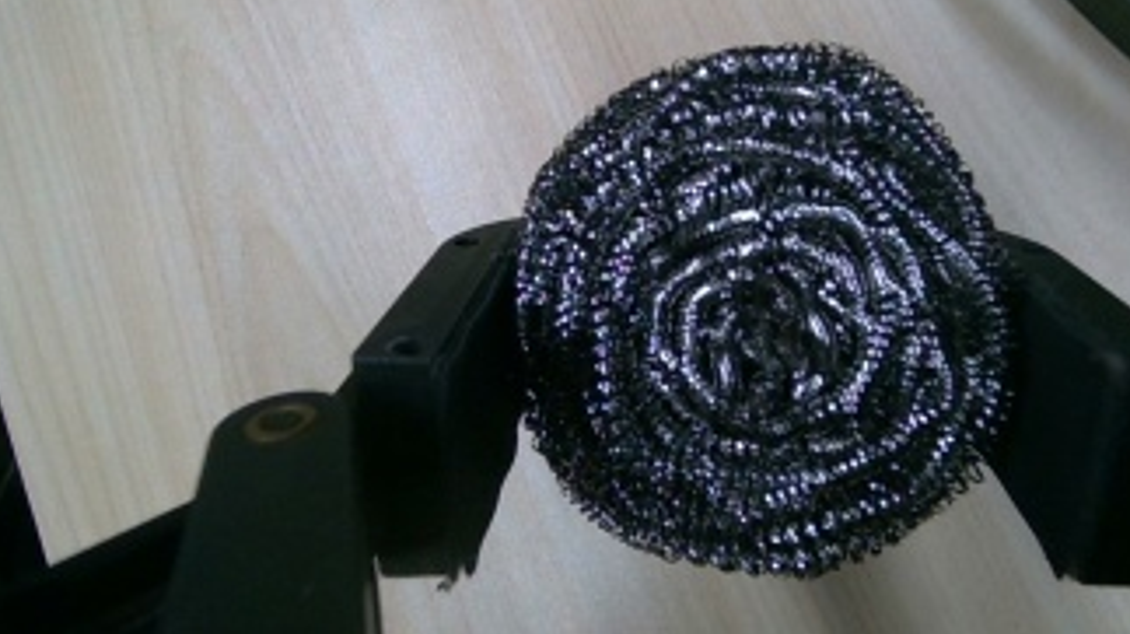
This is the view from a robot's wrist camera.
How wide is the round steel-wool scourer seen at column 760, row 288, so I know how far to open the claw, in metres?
About 0.046m.
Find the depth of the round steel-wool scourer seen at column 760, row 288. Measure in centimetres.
About 6.9cm.
